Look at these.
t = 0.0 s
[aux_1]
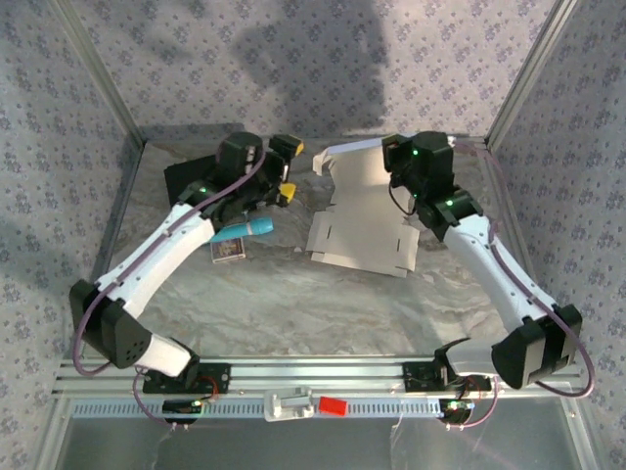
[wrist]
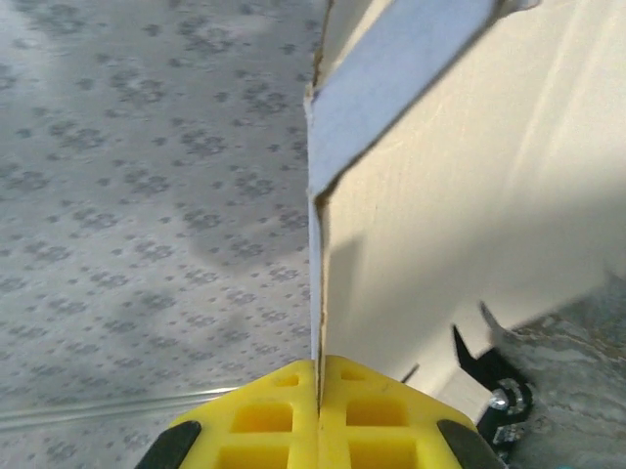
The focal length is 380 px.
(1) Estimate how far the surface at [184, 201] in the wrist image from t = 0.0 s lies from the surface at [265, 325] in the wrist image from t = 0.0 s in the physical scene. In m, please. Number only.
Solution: 0.324
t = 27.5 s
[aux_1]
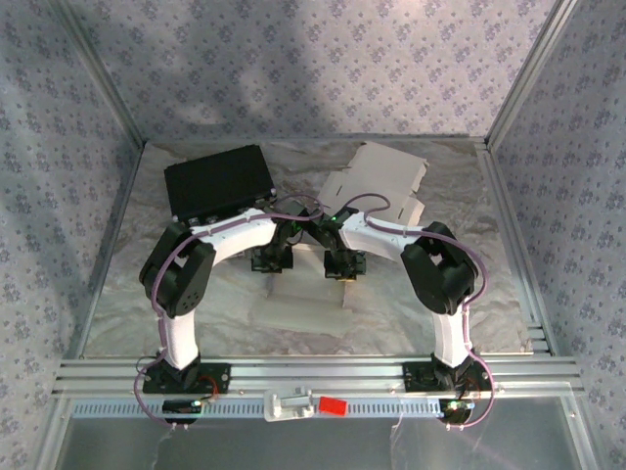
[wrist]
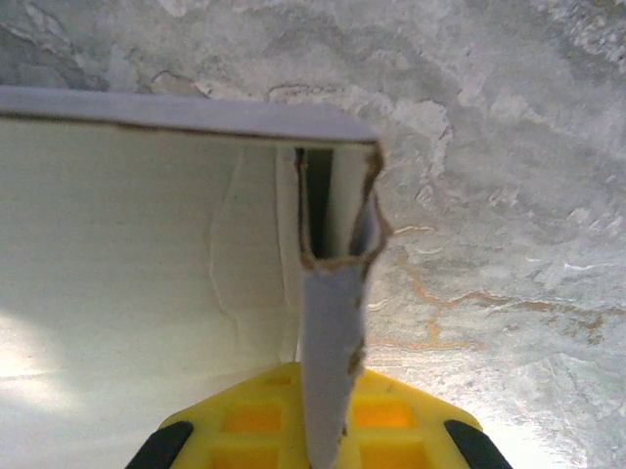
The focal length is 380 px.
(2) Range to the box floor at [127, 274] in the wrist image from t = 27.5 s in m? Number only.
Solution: 0.091
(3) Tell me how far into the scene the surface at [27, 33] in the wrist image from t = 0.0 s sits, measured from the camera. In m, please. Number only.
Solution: 0.333
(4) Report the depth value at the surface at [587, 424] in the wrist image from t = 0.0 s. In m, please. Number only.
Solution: 0.374
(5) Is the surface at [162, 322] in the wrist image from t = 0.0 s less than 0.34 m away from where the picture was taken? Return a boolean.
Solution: false
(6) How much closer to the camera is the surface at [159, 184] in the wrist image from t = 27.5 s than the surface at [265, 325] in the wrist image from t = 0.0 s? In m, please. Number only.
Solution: 0.642
